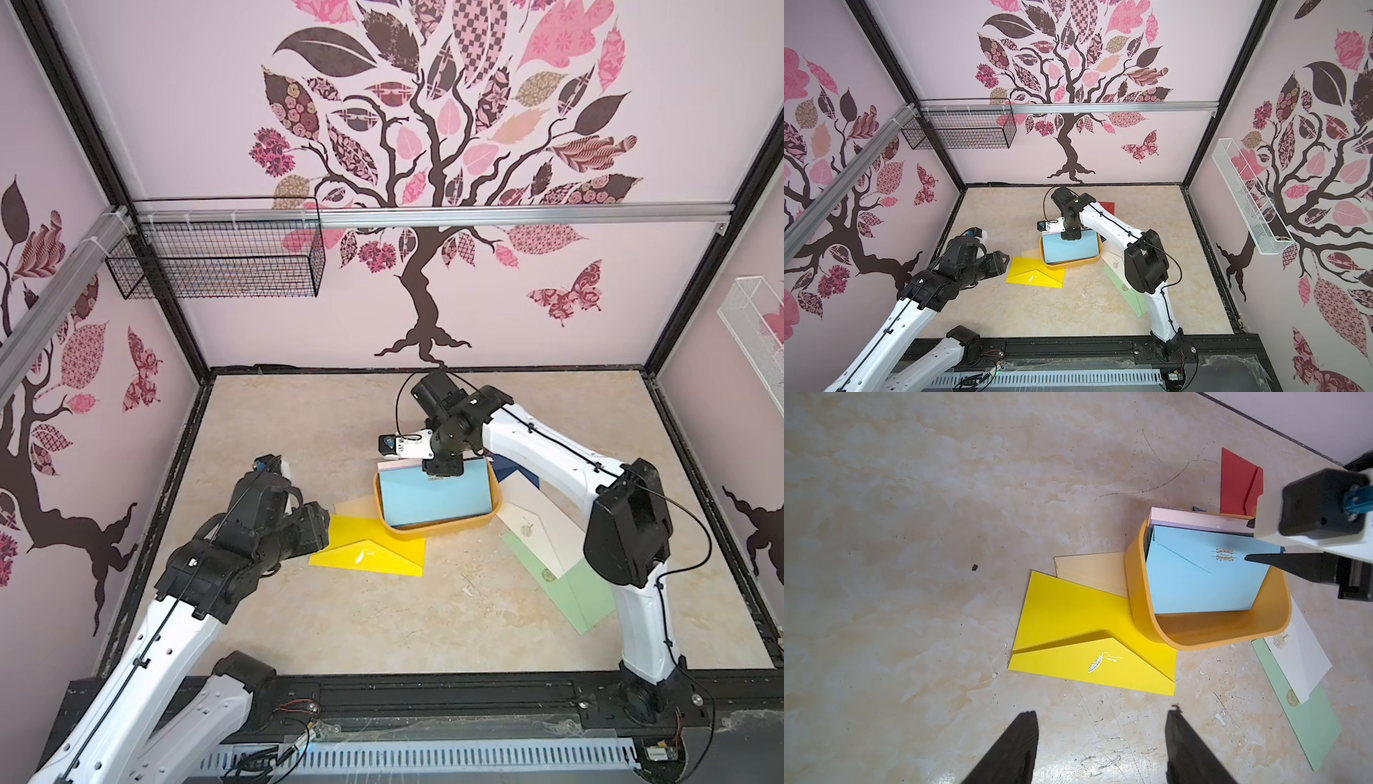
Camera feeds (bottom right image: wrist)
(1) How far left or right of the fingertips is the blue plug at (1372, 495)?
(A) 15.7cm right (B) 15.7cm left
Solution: (A)
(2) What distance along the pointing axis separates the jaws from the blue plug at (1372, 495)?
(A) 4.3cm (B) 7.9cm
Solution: (B)
